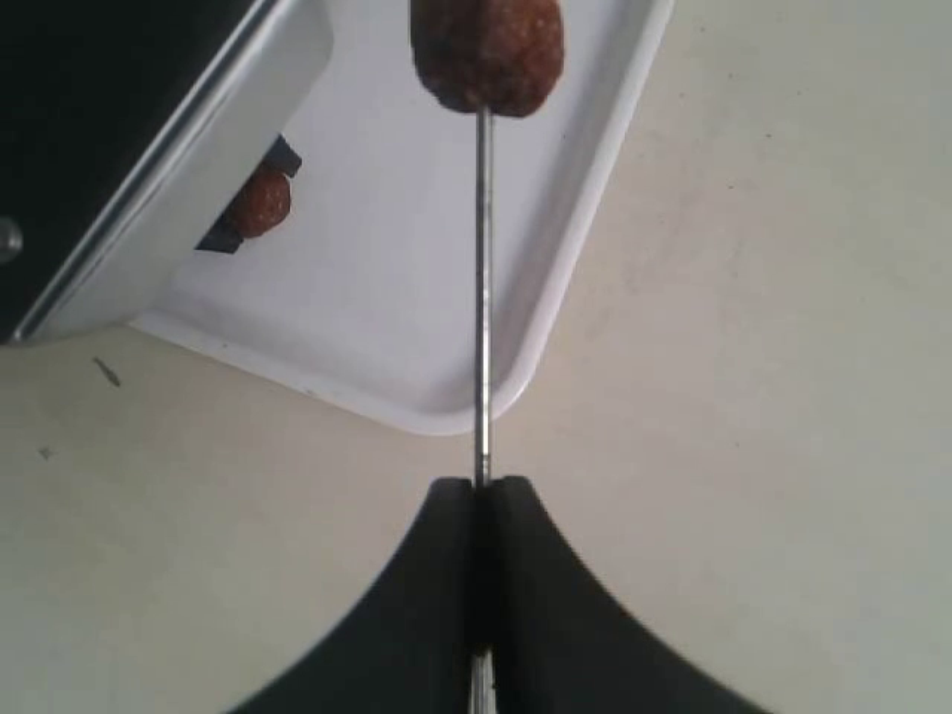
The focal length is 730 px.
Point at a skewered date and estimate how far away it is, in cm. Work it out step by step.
Position in the image: (484, 52)
Opposite edges: (414, 58), (563, 58)
Span in the image = 563 - 414 = 149 px
Physical span ≈ 2.1 cm
Depth = focal length × physical span / span in the image = 730 × 2.1 / 149 = 10.3 cm
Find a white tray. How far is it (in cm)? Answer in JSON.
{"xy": [348, 304], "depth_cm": 23.8}
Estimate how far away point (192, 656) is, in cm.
21.9
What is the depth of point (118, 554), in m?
0.230
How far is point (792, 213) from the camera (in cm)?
22.9
